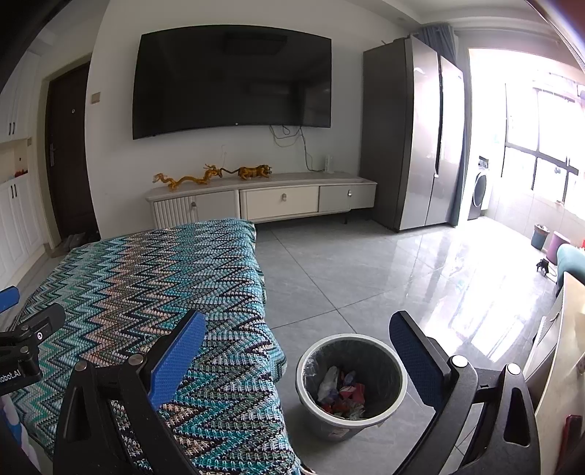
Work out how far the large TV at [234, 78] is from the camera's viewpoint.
The camera is 123.8 cm from the large TV at [234, 78].
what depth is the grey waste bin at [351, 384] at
Around 53.0 cm.
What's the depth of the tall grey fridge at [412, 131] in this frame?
Roughly 137.2 cm.
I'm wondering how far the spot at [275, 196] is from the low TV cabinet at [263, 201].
Somewhere around 8.6 cm.
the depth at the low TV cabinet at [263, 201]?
That's 153.0 cm.
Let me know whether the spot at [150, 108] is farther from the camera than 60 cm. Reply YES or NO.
YES.
